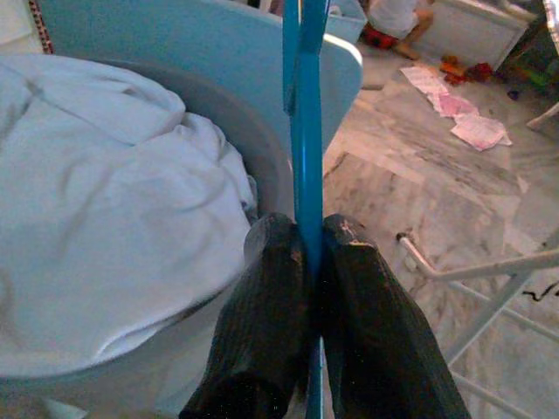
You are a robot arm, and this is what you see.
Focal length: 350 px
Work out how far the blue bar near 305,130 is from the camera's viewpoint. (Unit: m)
0.086 meters

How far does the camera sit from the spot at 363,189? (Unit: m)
1.190 meters

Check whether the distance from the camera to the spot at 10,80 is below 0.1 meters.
no

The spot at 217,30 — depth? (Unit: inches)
14.7 inches

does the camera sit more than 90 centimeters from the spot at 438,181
yes

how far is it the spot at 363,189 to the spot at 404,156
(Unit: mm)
294 millimeters

